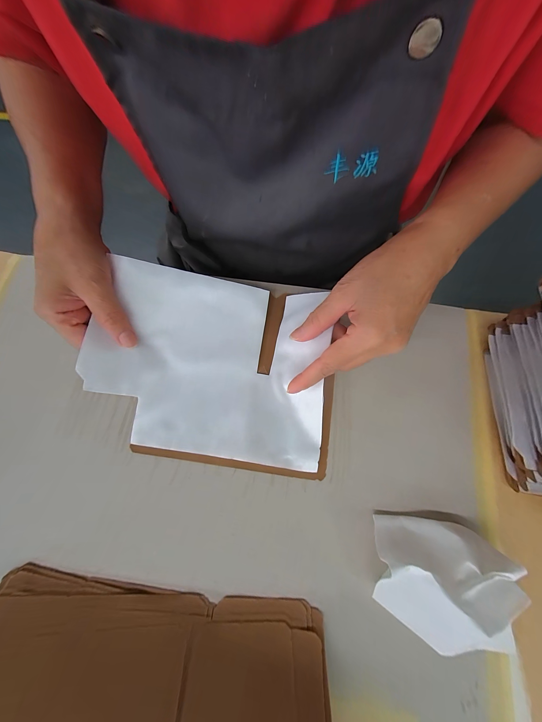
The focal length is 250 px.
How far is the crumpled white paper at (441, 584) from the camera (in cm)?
19.3
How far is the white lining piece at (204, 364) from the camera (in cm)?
24.0
